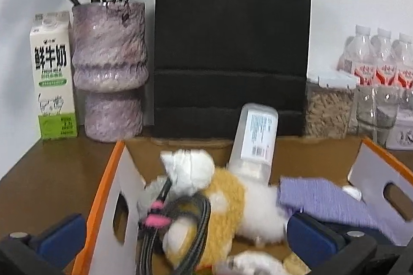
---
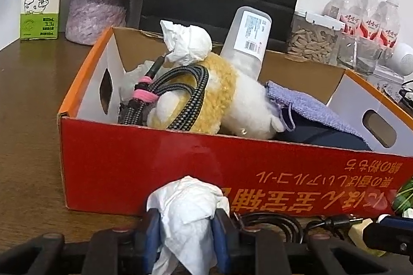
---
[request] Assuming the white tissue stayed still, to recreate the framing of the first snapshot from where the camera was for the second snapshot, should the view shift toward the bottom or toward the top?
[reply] toward the top
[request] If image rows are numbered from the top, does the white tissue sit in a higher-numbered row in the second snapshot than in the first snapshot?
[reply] no
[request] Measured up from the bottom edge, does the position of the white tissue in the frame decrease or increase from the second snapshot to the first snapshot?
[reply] decrease
